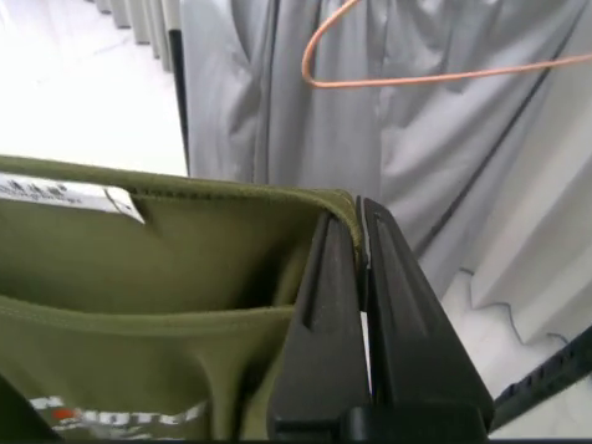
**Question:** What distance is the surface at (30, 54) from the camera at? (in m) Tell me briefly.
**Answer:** Looks like 1.985 metres.

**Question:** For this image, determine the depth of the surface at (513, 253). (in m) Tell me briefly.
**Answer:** 1.062 metres.

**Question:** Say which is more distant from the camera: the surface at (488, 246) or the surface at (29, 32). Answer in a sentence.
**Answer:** The surface at (29, 32) is further away.

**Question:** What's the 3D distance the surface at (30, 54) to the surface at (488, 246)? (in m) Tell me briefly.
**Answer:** ~2.199 metres

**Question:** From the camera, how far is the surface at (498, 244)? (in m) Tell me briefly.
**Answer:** Maybe 1.147 metres.

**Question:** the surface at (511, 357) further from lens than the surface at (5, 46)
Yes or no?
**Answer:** No.

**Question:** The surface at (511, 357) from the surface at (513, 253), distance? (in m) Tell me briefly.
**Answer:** 0.327 metres

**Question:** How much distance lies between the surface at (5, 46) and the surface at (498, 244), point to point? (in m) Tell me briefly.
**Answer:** Looks like 2.344 metres.

